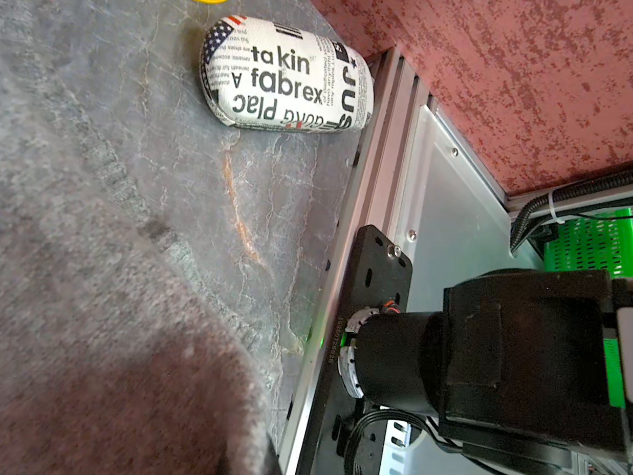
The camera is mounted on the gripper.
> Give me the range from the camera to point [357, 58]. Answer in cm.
29.1 cm
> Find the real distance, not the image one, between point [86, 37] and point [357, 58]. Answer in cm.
19.7 cm
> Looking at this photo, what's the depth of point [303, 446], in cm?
22.7 cm
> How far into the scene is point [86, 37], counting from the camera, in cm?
17.4 cm
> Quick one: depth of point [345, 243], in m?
0.295 m
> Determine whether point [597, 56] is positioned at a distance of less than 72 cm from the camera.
yes
